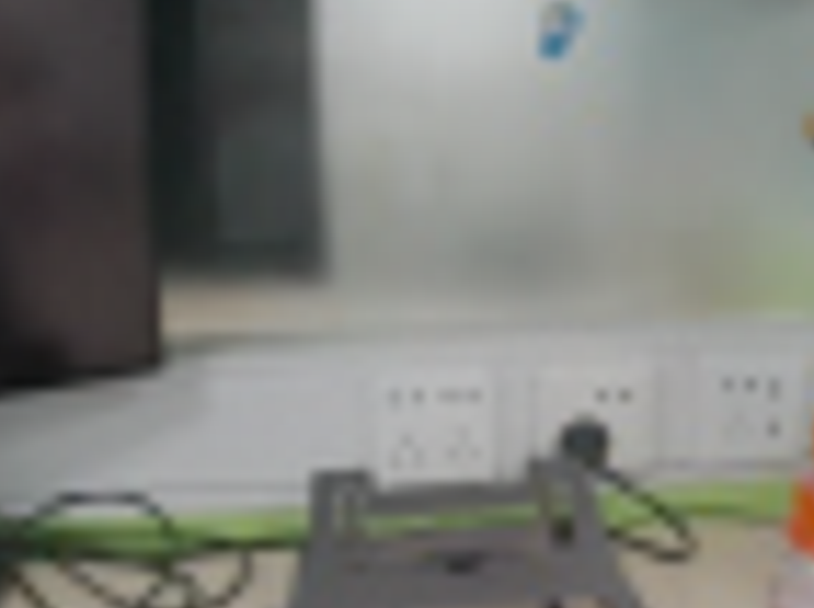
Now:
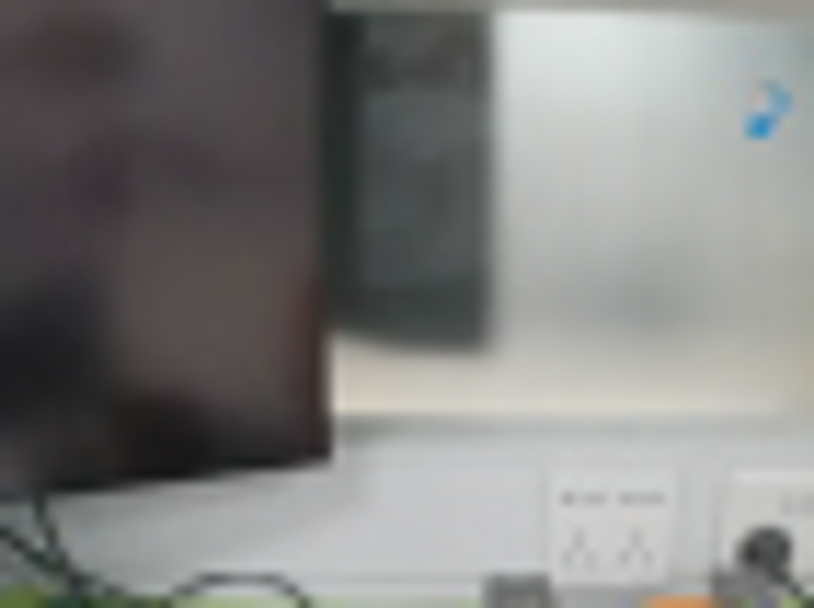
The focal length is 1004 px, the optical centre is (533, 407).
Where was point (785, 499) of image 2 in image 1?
[600, 391]
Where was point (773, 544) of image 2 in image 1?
[590, 435]
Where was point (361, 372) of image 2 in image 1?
[197, 295]
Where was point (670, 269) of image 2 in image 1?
[476, 181]
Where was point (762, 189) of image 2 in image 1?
[558, 102]
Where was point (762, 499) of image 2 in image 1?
[576, 391]
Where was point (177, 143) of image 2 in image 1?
[18, 83]
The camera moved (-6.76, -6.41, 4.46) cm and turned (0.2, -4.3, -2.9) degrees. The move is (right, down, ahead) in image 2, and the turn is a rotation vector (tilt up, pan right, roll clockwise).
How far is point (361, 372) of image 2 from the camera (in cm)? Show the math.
Match in image 1: (197, 295)
Lens distortion: too large to triangulate
Depth ≈ 64.2 cm
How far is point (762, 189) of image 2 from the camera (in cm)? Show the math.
Match in image 1: (558, 102)
Lens distortion: too large to triangulate
Depth ≈ 61.5 cm
